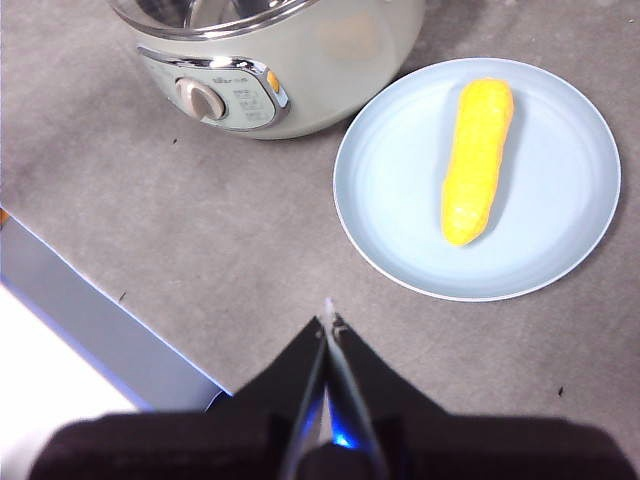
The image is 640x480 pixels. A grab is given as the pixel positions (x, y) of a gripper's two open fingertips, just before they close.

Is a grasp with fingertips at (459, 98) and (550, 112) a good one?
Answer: No

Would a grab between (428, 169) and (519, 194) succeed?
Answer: Yes

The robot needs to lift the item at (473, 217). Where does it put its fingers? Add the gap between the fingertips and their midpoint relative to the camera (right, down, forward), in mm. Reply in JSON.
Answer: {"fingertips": [[436, 167], [514, 175]], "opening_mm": 57, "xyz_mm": [112, -51, 345]}

